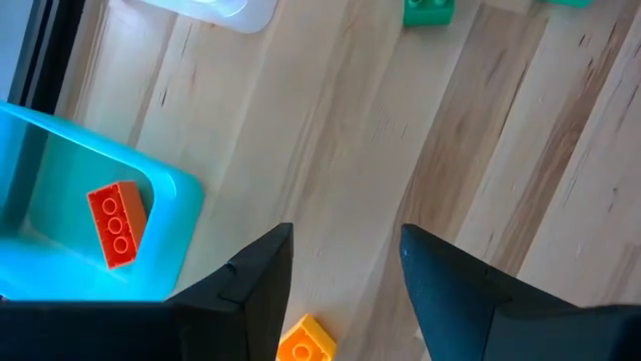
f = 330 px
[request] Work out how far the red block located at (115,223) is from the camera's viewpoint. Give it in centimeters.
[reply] Roughly 25.8 cm
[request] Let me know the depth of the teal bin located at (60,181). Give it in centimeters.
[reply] Roughly 29.4 cm
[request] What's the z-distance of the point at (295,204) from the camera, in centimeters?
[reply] Roughly 24.6 cm
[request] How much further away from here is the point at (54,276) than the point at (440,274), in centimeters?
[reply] Roughly 19.0 cm
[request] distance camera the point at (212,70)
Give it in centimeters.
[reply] Roughly 25.9 cm
